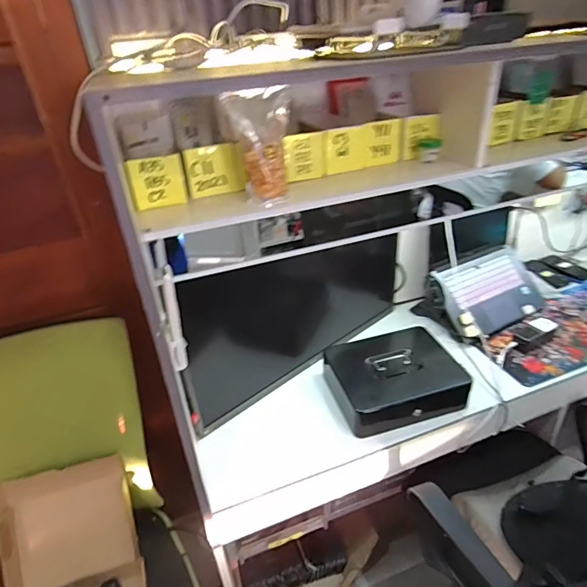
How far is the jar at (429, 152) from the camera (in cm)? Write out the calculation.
Endpoints: (429, 138), (429, 163)
True span ≈ 5.6 cm
Span in the image = 163 - 138 = 25 px
Focal length ≈ 420 px
Distance = focal length * true span / span in the image = 420 * 5.6 / 25 = 94.1 cm
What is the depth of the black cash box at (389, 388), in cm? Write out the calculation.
Endpoints: (337, 405), (464, 368)
True span ≈ 32.9 cm
Span in the image = sqrt((464 - 337)^2 + (405 - 368)^2) = 132 px
Distance = focal length * true span / span in the image = 420 * 32.9 / 132 = 104.7 cm
